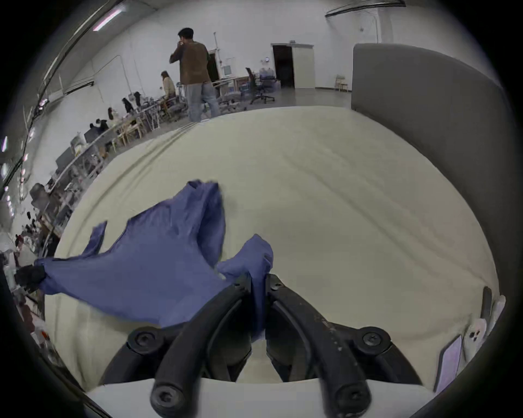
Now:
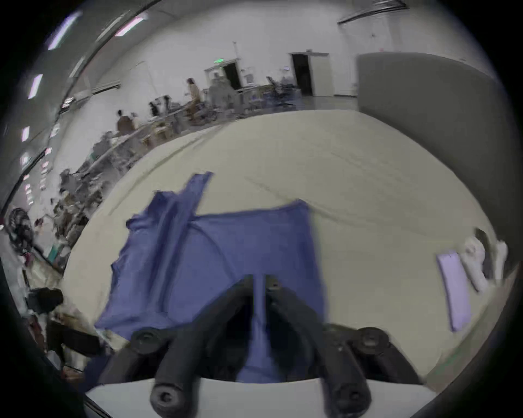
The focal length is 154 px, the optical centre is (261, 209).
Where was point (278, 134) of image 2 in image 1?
[240, 145]
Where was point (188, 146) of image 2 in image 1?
[138, 161]
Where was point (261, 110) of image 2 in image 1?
[239, 103]
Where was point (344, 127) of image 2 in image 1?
[333, 132]
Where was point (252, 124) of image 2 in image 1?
[214, 126]
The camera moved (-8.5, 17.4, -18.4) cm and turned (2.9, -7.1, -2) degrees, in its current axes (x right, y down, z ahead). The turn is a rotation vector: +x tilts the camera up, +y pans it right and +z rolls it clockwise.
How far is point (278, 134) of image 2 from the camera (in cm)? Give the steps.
Same point in image 1: (240, 145)
Lens distortion: too large to triangulate
Depth ≈ 71.3 cm
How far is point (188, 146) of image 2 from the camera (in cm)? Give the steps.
Same point in image 1: (138, 161)
Lens distortion: too large to triangulate
Depth ≈ 92.4 cm
